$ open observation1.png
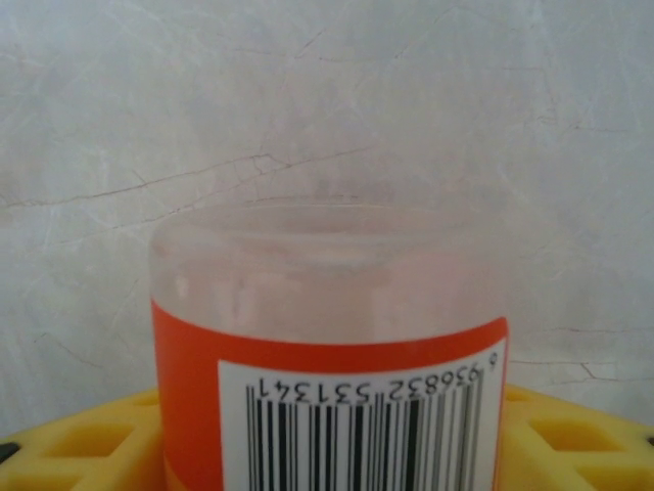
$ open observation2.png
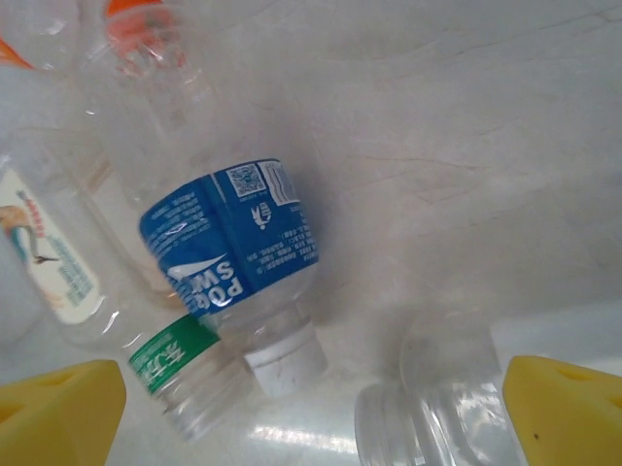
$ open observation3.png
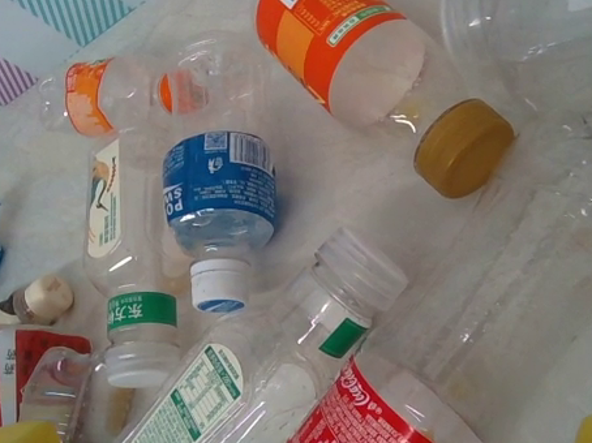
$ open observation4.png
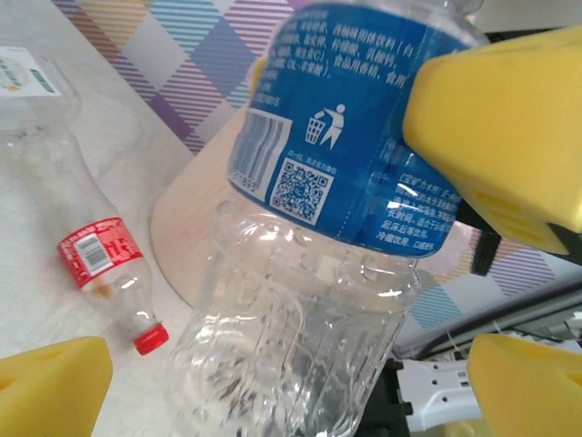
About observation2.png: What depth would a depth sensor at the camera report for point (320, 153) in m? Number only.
0.181

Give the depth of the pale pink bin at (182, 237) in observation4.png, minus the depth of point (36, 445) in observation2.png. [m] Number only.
0.333

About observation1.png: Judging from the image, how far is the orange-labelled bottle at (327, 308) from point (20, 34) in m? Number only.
0.119

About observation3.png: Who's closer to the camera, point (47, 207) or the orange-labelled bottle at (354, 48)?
orange-labelled bottle at (354, 48)

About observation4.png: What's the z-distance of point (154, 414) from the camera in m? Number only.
0.331

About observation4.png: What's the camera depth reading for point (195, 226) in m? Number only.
0.387

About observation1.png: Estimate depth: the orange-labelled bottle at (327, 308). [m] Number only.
0.050

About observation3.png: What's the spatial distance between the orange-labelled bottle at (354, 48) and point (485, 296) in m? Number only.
0.124

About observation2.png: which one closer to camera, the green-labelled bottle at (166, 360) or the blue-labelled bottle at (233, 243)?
blue-labelled bottle

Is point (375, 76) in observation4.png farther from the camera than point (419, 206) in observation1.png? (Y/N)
N

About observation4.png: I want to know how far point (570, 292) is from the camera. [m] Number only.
0.620

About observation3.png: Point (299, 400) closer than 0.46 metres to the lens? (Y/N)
Y

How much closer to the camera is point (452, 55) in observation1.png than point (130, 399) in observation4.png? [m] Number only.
0.219

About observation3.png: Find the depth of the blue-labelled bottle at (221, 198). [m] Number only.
0.262

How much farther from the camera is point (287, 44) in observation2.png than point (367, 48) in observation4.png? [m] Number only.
0.099

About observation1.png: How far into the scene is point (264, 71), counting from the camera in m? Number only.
0.106

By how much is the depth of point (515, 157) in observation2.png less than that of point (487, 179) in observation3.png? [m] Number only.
0.073

